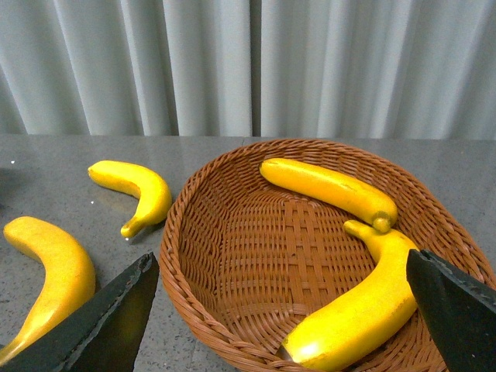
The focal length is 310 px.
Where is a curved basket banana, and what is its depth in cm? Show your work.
Location: (319, 182)
Edge pixels: (324, 200), (337, 172)
Size in the image = sqrt((337 - 324)^2 + (200 - 172)^2) = 31 px
Real size ≈ 3.7 cm
Distance from the camera = focal length * real size / size in the image = 310 * 3.7 / 31 = 37.0 cm
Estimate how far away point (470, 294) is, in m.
0.074
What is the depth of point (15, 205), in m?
0.416
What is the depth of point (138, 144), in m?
0.605
